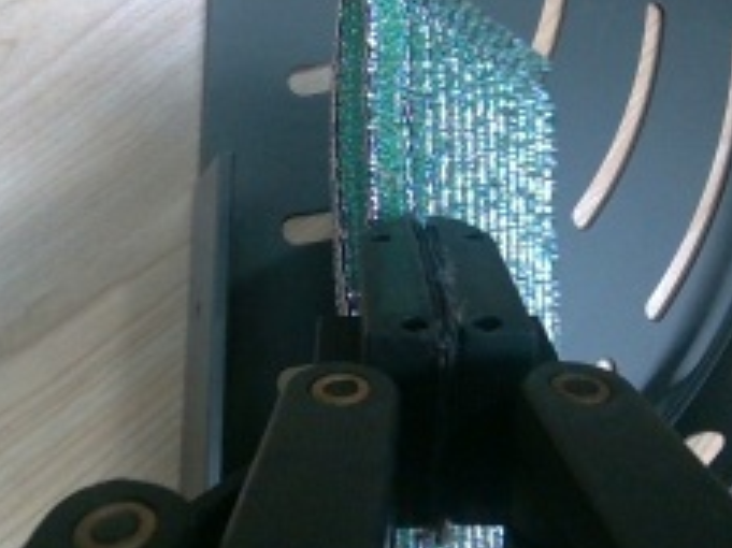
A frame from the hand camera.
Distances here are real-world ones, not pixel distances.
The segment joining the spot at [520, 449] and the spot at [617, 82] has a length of 19 centimeters.
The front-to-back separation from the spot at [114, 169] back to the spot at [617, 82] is 6 centimeters.
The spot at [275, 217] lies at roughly 19 centimeters from the camera.
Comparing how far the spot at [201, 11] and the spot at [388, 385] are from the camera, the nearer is the spot at [388, 385].
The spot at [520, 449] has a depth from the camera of 8 centimeters.
